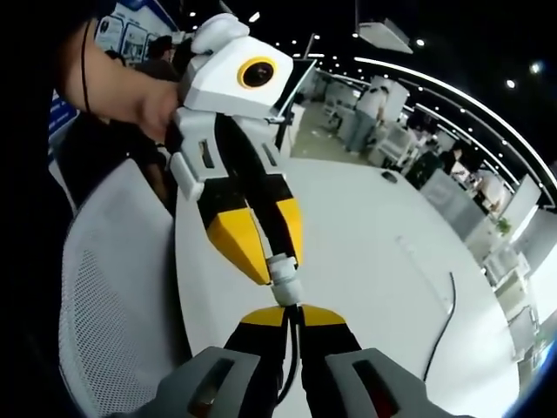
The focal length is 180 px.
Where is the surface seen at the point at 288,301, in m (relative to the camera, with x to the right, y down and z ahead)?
(0.001, 0.052, 0.104)

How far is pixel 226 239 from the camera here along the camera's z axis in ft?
0.324

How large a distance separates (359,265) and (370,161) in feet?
10.906

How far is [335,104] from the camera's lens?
13.236 feet

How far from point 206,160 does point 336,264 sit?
13.00 inches

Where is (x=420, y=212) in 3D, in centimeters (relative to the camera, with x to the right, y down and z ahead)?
(63.1, -2.3, 70.4)

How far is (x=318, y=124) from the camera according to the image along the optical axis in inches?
160.77

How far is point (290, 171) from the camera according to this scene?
1.949ft

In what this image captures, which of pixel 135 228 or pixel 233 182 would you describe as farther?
pixel 135 228

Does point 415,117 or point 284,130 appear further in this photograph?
point 415,117

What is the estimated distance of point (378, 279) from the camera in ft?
1.187

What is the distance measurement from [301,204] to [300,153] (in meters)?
2.345

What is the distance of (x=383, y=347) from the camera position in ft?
0.789

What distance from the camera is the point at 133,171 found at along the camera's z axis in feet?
0.732

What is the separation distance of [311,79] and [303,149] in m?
3.195

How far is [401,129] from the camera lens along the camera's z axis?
7.182ft

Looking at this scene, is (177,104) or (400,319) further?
(400,319)
